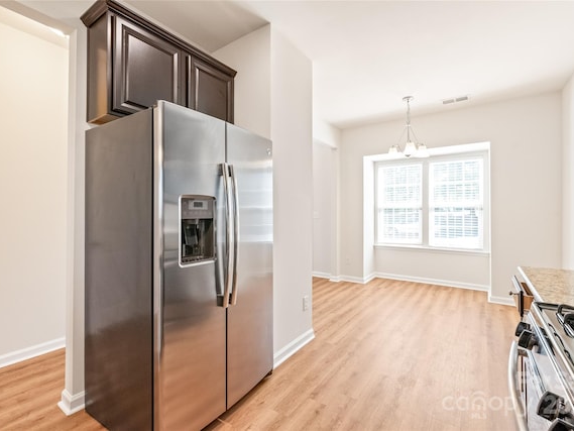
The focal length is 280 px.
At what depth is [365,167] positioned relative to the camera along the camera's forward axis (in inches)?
198

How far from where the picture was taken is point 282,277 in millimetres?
2468

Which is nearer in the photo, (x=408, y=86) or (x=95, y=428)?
(x=95, y=428)

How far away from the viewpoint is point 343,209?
525 cm

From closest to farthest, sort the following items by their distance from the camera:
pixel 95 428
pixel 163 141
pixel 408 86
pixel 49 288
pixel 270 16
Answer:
pixel 163 141 < pixel 95 428 < pixel 270 16 < pixel 49 288 < pixel 408 86

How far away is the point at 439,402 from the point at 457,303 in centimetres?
243

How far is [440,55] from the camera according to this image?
8.93 ft

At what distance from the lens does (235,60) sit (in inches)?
102

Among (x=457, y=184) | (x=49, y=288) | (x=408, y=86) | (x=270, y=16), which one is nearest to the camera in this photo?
(x=270, y=16)

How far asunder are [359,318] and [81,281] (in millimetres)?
2793

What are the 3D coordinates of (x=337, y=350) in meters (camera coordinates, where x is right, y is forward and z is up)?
(0.48, 2.58, -1.26)

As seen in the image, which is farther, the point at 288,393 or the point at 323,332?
the point at 323,332

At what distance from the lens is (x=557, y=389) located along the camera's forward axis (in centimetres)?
71

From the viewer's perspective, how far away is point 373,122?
4.81m

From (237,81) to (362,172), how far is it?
309 cm

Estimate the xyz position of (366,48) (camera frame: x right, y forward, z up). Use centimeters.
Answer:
(77, 265, 160)

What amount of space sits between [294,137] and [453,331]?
8.68 feet

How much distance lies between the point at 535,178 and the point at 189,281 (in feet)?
14.5

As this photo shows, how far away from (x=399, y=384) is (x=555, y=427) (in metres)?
1.63

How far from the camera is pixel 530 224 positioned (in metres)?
3.63

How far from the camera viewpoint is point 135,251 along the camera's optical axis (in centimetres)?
153

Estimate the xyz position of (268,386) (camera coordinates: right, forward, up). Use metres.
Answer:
(-0.13, 2.07, -1.26)
